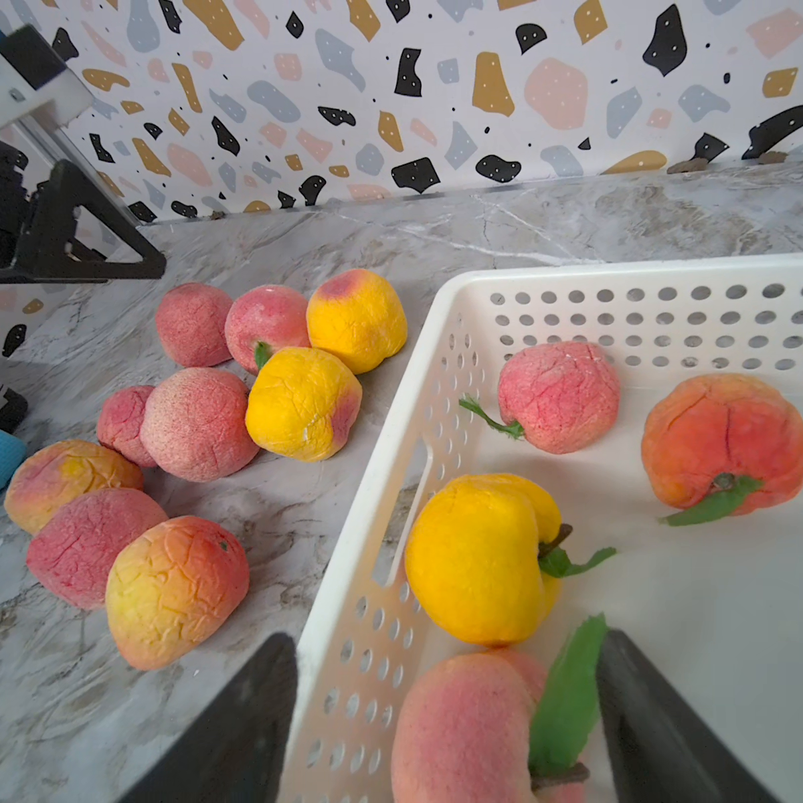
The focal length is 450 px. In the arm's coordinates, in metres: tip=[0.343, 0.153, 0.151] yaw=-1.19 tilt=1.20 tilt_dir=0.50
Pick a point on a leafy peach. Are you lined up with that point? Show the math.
Leafy peach: pixel (467, 730)
Where the gripper would land if lowered vertically: (514, 717)
Offset right in the image ≈ -0.015 m
Offset up in the image ≈ -0.004 m
Image right, in the arm's axes = (cos(yaw), sin(yaw)) = (cos(-1.19), sin(-1.19)) = (0.372, -0.928)
Image up, in the arm's axes = (-sin(yaw), cos(yaw)) = (0.928, 0.372)
Move = offset right * image right + offset up * image up = -0.015 * (0.372, -0.928) + (-0.004) * (0.928, 0.372) = (-0.009, 0.012) m
Target = tip + move = (0.343, 0.153) + (-0.009, 0.012) = (0.334, 0.165) m
Length of the move = sqrt((-0.009)^2 + 0.012^2) = 0.015 m
Lined up (within 0.02 m)? 0.015 < 0.02, so yes
